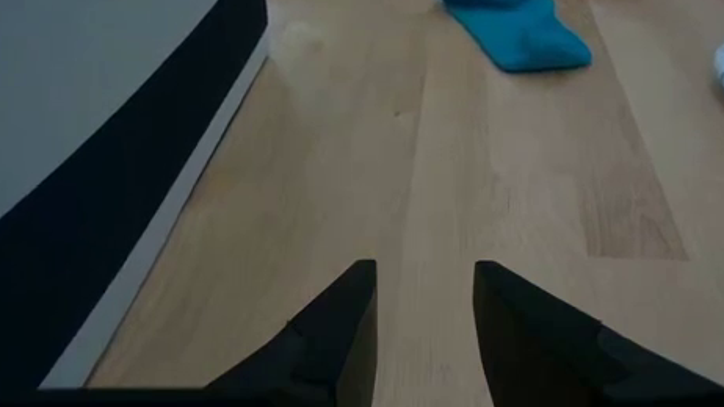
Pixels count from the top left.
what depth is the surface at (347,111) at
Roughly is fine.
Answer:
34 centimeters
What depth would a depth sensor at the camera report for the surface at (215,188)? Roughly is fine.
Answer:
29 centimeters
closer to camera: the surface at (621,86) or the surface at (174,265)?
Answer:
the surface at (174,265)
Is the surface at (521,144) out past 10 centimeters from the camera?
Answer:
yes
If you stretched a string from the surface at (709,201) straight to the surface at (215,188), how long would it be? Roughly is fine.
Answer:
26 centimeters
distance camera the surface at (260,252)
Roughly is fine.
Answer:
25 centimeters
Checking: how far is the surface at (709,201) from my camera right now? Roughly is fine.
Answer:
24 centimeters
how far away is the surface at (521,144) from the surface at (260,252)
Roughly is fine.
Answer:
16 centimeters
